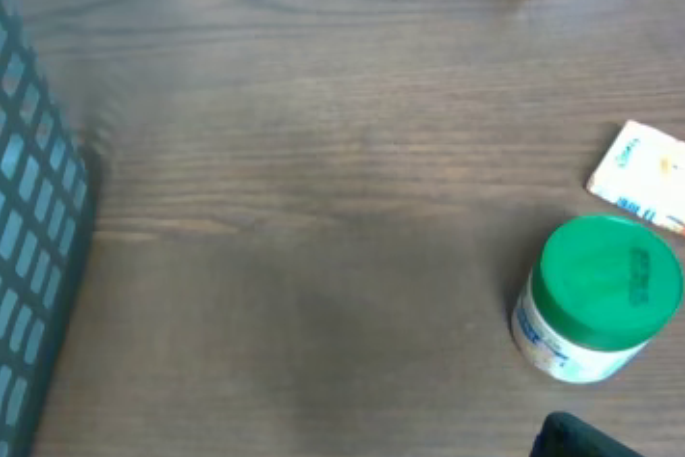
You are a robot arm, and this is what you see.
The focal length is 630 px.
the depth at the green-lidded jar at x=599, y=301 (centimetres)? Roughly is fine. 30 centimetres, roughly.
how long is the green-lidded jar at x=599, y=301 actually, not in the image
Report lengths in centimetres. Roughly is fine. Roughly 10 centimetres at its longest.
